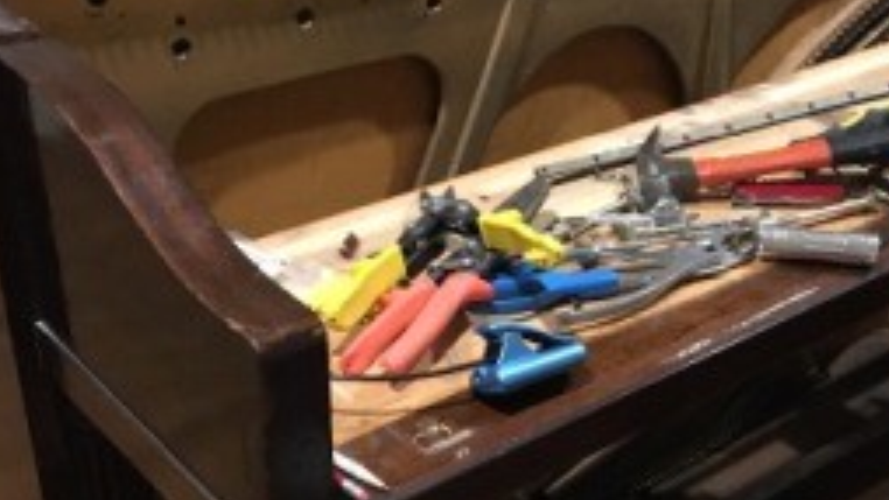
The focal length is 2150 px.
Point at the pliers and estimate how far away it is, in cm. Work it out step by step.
Position in the image: (666, 274)
Endpoints: (558, 326), (750, 236)
Size in the image = √((750 − 558)² + (326 − 236)²) = 212 px
Real size ≈ 19.3 cm
Depth = focal length × real size / size in the image = 2150 × 19.3 / 212 = 195.7 cm
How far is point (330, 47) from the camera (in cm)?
220.5
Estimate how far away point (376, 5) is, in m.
2.223
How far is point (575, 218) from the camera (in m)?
2.030
